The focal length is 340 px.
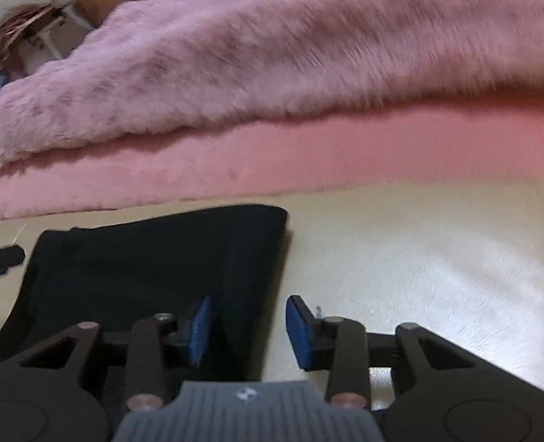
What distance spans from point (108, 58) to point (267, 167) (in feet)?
0.696

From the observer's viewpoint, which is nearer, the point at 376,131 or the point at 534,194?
the point at 534,194

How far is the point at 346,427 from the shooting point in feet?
0.163

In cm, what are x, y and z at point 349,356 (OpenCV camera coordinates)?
(1.9, 3.2, 7.7)

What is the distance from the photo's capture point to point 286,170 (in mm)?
268

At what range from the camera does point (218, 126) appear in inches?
11.83

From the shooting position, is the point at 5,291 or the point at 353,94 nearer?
the point at 353,94

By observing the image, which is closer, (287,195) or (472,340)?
(472,340)

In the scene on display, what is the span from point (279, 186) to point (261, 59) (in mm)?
104

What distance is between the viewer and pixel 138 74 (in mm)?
291

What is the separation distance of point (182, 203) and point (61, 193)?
20.5 cm

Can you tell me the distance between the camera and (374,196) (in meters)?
0.226

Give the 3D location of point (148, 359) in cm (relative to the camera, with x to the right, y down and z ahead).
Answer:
(-2.8, 3.2, 7.2)

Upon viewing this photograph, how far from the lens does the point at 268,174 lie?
0.897 ft

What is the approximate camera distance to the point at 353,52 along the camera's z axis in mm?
232

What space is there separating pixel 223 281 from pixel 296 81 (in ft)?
0.551

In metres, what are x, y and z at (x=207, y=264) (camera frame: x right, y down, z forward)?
(-0.034, 0.023, 0.181)

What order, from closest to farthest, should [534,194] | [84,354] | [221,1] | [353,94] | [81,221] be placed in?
[84,354], [534,194], [353,94], [221,1], [81,221]

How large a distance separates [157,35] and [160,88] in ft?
0.174

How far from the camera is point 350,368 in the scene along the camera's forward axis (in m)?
0.071

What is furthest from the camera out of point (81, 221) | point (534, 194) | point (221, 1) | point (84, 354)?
point (81, 221)

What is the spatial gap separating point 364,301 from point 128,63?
0.961ft

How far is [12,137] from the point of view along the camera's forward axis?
382 mm
